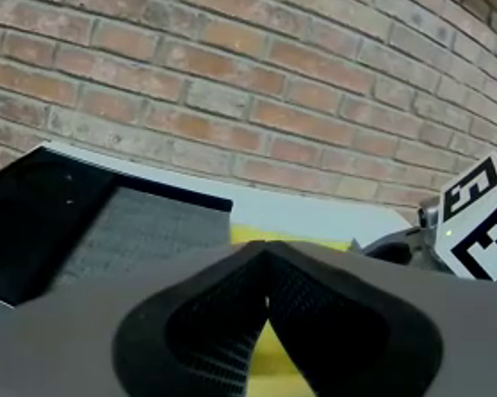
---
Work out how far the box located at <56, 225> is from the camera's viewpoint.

0.211 meters

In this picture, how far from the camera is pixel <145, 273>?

0.085 meters

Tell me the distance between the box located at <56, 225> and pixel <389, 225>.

0.603 meters

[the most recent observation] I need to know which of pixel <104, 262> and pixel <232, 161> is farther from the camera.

Pixel <232, 161>

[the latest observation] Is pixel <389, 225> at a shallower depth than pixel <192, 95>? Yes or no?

No

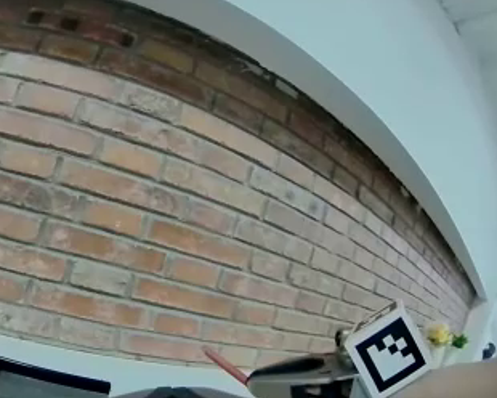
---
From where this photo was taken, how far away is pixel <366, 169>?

0.783 meters

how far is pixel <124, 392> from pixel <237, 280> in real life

0.327 meters

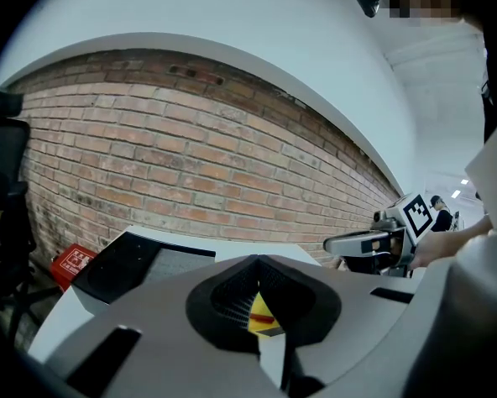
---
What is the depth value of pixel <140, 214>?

0.409 meters

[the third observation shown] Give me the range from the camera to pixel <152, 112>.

0.342 meters

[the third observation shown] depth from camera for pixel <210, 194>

0.474 meters

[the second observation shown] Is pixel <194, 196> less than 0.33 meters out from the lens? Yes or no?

No

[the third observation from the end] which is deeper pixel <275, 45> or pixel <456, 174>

Pixel <456, 174>

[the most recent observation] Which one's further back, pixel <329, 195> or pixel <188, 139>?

Pixel <329, 195>

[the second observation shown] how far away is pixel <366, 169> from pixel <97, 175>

0.741 meters

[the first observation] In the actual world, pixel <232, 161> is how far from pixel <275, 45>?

0.235 meters

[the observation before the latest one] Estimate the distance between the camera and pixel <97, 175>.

0.377 meters

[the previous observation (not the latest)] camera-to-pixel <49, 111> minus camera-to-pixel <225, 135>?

-0.183 meters

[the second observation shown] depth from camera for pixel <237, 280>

0.516 meters

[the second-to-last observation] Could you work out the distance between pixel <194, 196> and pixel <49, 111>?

0.314 meters

